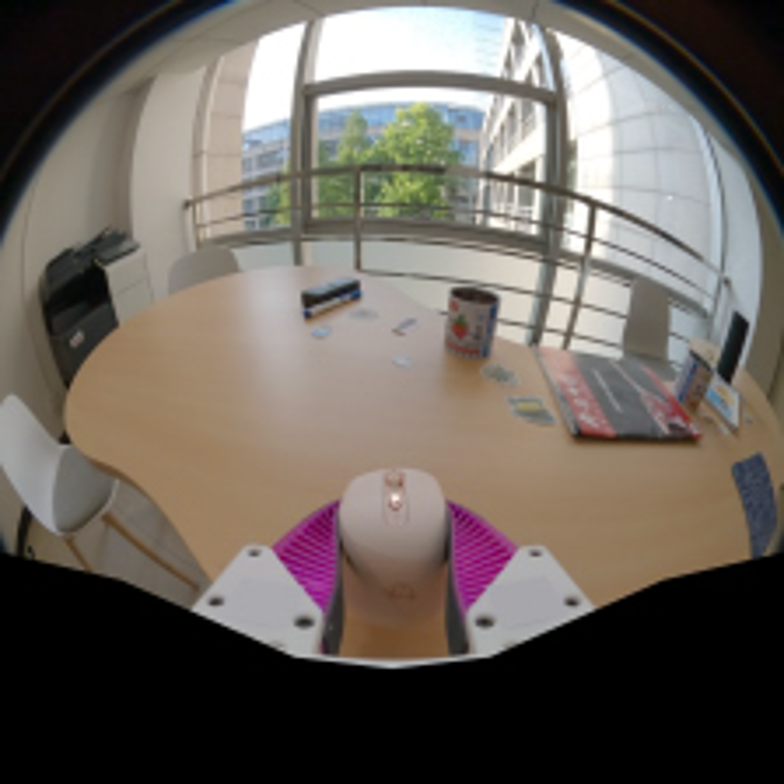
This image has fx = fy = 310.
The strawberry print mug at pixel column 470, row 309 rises 81 millimeters from the table.
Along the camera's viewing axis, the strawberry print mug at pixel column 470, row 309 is 386 millimeters out.
